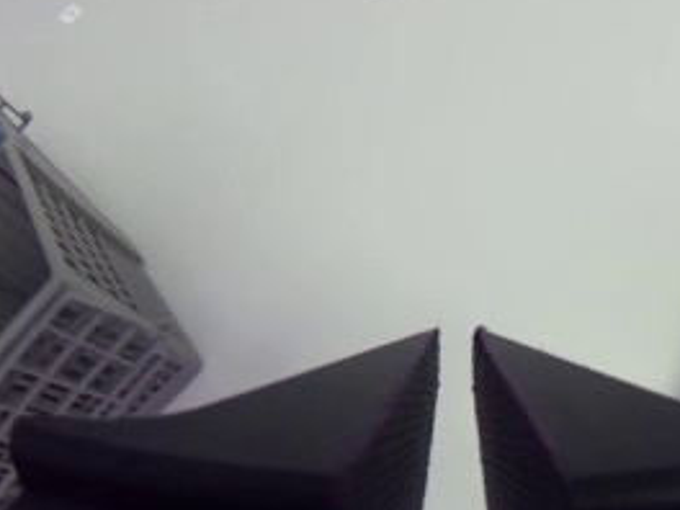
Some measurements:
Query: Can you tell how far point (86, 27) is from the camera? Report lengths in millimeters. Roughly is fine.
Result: ~372 mm
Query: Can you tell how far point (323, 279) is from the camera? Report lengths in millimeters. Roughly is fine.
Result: ~268 mm
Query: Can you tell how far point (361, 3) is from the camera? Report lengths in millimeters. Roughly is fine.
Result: ~327 mm
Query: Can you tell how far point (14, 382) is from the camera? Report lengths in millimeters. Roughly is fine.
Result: ~164 mm
